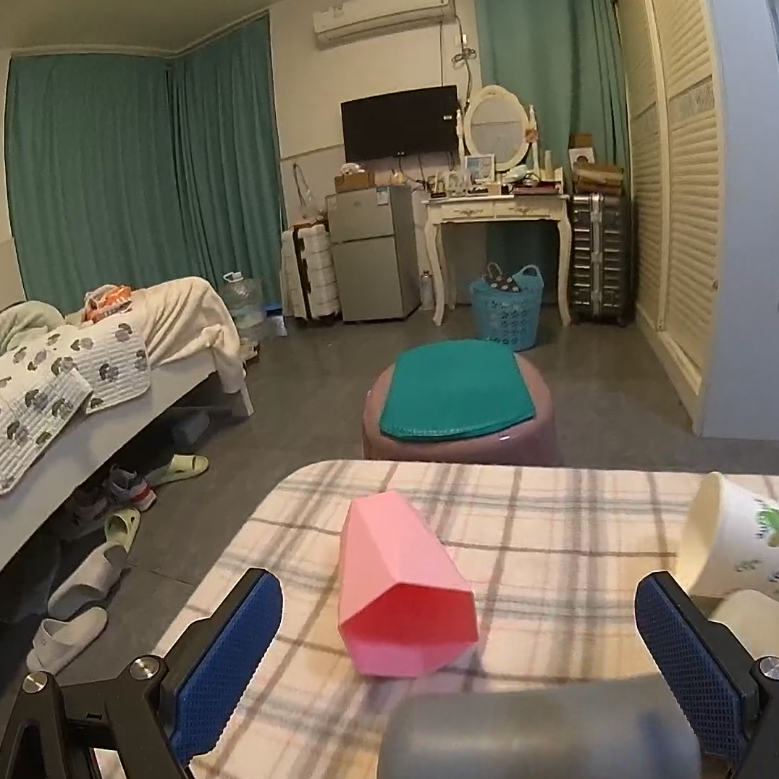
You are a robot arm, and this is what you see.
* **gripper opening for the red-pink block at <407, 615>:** 5.5 centimetres.
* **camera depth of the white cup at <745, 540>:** 18.5 centimetres.
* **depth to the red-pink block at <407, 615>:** 18.3 centimetres.
